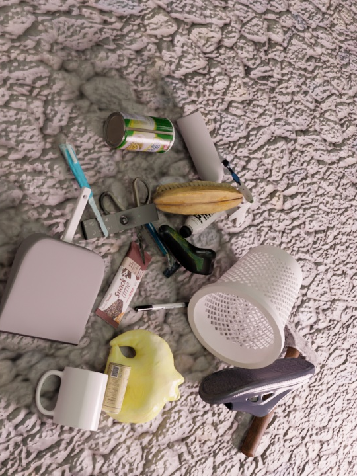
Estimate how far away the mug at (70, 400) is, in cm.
99.4
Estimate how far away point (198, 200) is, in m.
1.174
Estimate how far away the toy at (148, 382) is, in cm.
108.7
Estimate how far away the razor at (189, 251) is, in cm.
118.0
